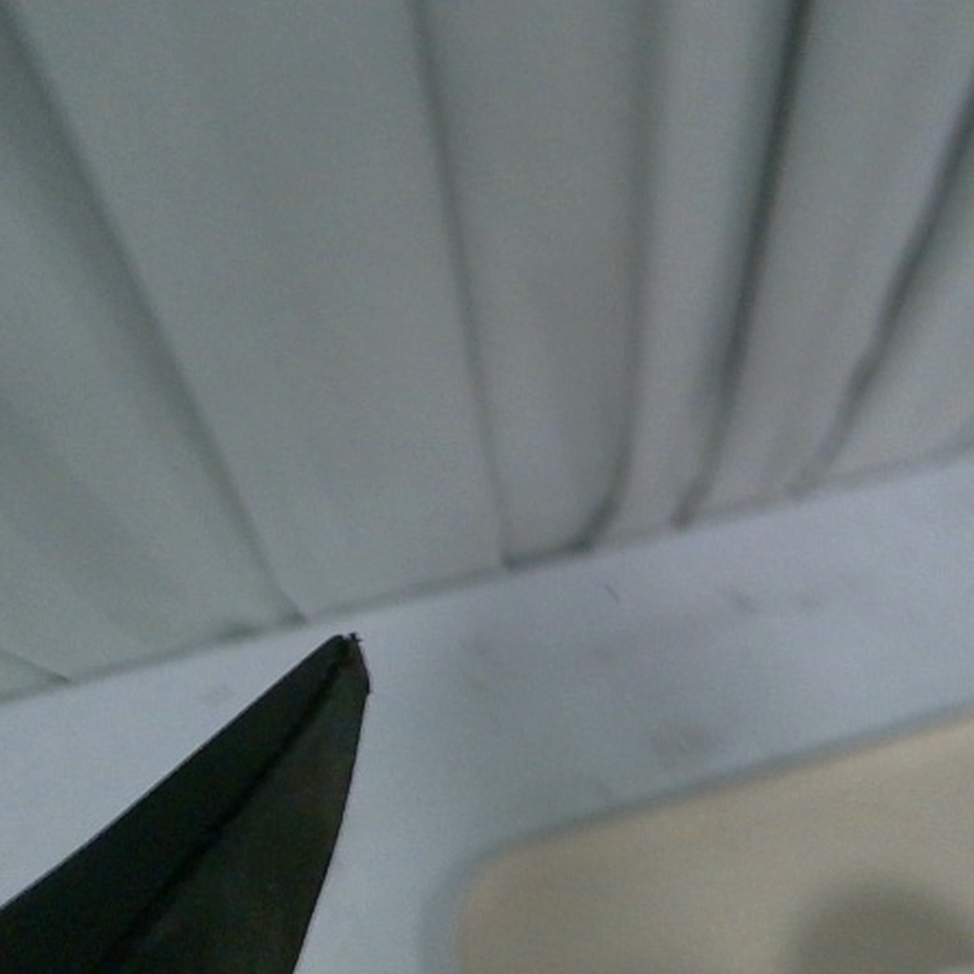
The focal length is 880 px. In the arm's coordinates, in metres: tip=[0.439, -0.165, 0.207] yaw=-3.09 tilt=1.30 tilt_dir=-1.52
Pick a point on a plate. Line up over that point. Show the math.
Plate: at (665, 887)
Spot straight below the gripper: below the image
Gap right in the image ≈ 0.020 m
Gap up in the image ≈ 0.061 m
Image right, in the arm's axes = (cos(yaw), sin(yaw)) = (cos(-3.09), sin(-3.09)) = (-0.999, -0.052)
Image up, in the arm's axes = (-sin(yaw), cos(yaw)) = (0.052, -0.999)
Move = gap right × image right + gap up × image up = 0.020 × (-0.999, -0.052) + 0.061 × (0.052, -0.999) = (-0.017, -0.062) m
New position = tip + move = (0.439, -0.165) + (-0.017, -0.062) = (0.422, -0.227) m
Distance to move = √((-0.017)² + (-0.062)²) = 0.064 m
Already lined up (within 0.02 m)? 0.064 ≥ 0.02, so no
